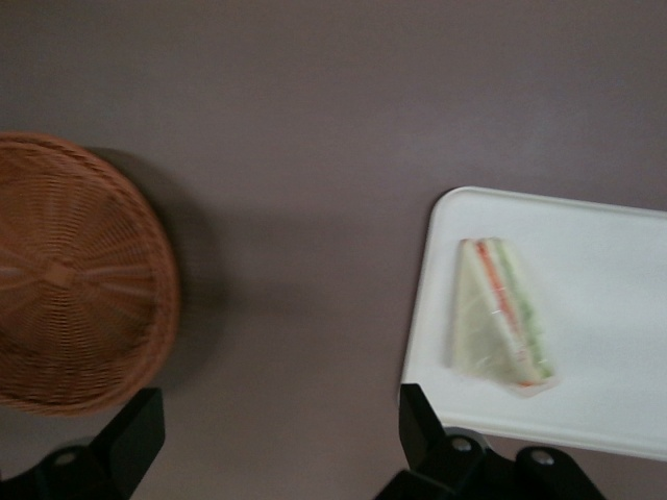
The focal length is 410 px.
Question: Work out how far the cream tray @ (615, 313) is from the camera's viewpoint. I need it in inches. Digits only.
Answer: 16.6

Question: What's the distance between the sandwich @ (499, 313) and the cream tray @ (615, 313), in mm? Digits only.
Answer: 119

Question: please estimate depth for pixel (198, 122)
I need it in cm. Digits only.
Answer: 41.1

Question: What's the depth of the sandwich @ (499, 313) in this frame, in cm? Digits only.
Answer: 42.8

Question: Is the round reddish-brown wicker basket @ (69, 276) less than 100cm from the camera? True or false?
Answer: True.

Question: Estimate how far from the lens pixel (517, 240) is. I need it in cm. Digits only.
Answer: 41.2

